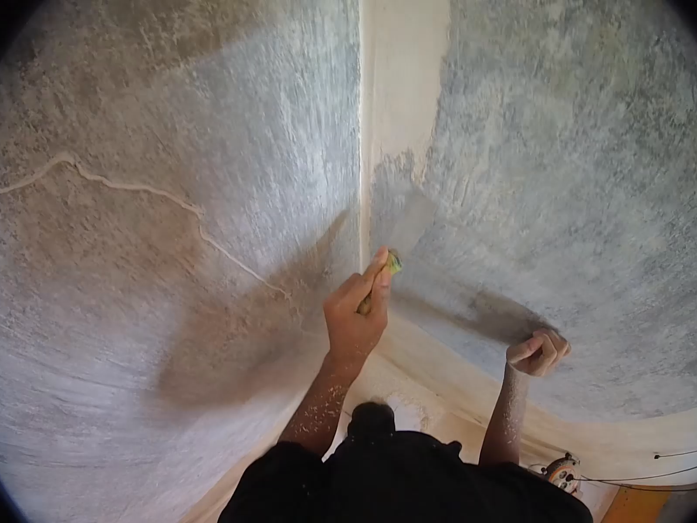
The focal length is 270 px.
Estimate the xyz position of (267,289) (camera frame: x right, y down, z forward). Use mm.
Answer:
(-101, 35, 325)

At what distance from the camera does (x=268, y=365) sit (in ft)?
1.554

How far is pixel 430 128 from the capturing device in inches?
8.83

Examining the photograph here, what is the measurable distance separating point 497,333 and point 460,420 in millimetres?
1226

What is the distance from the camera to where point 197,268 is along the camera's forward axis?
20.5 centimetres

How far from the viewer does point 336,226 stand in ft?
1.246

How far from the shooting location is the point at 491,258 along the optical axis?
30.0 centimetres

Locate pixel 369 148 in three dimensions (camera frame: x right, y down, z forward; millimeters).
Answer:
(24, -134, 297)

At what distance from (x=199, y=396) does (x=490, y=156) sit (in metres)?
0.463

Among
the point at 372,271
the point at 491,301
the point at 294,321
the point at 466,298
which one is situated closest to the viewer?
the point at 372,271

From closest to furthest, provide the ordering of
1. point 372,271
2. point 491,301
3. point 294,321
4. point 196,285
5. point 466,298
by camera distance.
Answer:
point 196,285 < point 372,271 < point 491,301 < point 466,298 < point 294,321

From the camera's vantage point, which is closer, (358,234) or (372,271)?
(372,271)

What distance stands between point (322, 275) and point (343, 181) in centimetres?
17.5

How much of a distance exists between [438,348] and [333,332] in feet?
1.531

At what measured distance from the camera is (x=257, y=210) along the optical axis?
0.232m

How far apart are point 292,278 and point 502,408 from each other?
415 millimetres

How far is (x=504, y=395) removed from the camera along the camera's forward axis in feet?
1.189

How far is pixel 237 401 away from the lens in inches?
17.78

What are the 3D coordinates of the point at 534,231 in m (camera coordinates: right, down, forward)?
(0.188, -0.032, 0.223)

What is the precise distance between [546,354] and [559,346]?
0.023 metres

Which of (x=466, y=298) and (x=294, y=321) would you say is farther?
(x=294, y=321)

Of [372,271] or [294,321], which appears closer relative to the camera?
[372,271]

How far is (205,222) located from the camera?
18.8 cm
